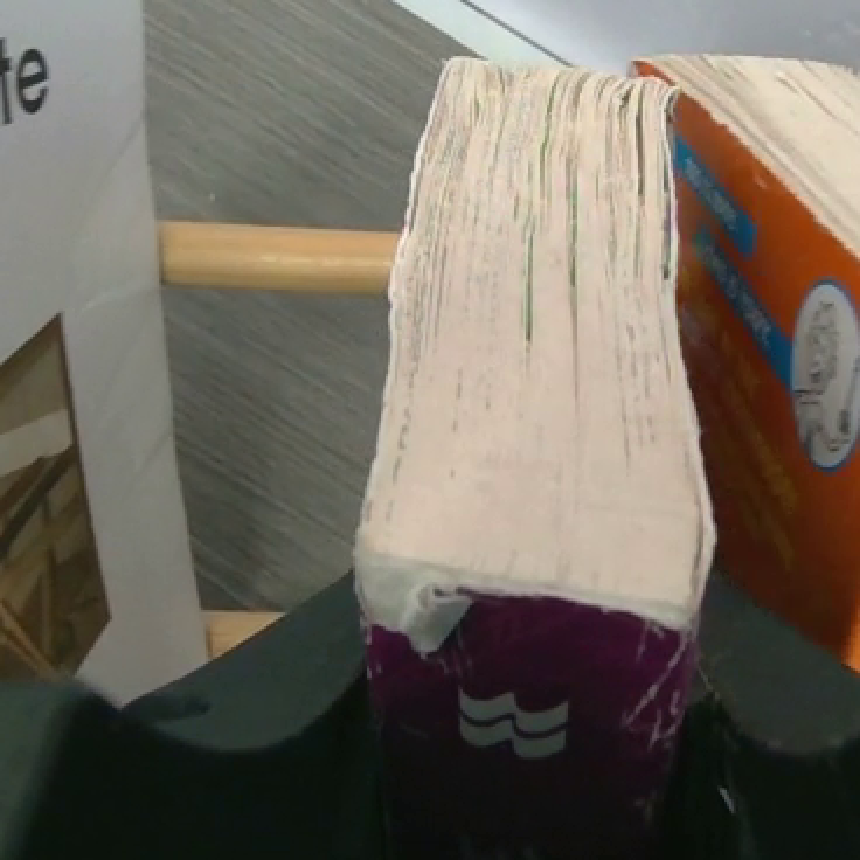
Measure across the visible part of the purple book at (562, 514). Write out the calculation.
True size ≈ 2.6 cm
Opposite edges: (368, 489), (711, 534)
Apparent size = √((711 − 368)² + (534 − 489)²) = 346 px
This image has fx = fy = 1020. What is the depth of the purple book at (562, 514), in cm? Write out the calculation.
Depth = focal length × true size ÷ apparent size = 1020 × 2.6 ÷ 346 = 7.7 cm
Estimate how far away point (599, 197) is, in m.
0.11
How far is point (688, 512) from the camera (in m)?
0.08
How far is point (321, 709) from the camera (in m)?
0.07
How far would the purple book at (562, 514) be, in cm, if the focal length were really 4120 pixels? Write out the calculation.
Depth = focal length × true size ÷ apparent size = 4120 × 2.6 ÷ 346 = 31.0 cm
